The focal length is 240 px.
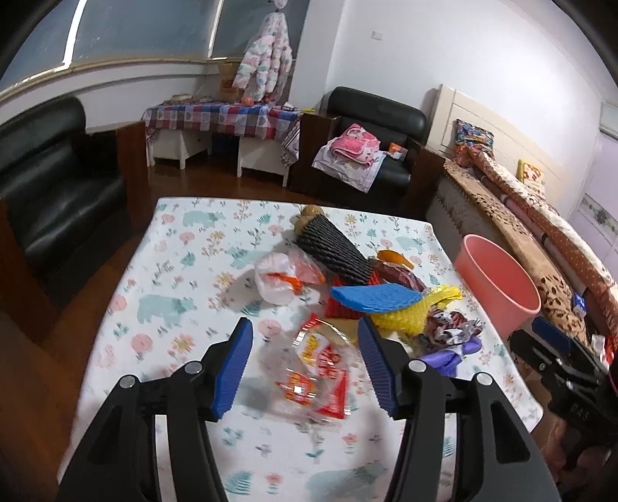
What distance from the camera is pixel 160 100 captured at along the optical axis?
1.359 metres

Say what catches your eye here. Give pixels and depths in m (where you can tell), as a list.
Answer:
- white plastic bag (276, 280): 0.232 m
- flowered tablecloth (182, 278): 0.246 m
- clear red-and-yellow snack bag (313, 373)

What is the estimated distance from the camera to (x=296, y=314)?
0.244 meters

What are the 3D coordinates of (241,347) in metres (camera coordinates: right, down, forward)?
(-0.028, 0.037, 0.097)

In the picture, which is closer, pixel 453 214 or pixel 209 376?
pixel 209 376

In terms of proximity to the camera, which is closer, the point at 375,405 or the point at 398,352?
the point at 398,352

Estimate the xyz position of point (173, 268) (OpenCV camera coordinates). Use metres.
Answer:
(-0.159, 0.007, 0.253)

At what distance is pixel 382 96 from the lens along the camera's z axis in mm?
1548

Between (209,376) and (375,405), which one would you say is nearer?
(209,376)

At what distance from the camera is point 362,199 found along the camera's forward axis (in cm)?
142.8

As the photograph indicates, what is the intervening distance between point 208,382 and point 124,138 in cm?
105.0

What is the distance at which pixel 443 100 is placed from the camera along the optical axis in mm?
1335

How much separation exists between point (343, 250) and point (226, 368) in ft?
0.719

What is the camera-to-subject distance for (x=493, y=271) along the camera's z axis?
42.9cm

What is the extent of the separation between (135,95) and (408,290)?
6.766 feet

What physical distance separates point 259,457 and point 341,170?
1374 millimetres

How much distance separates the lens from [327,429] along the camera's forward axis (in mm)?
157

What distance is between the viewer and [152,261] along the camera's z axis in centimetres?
25.0
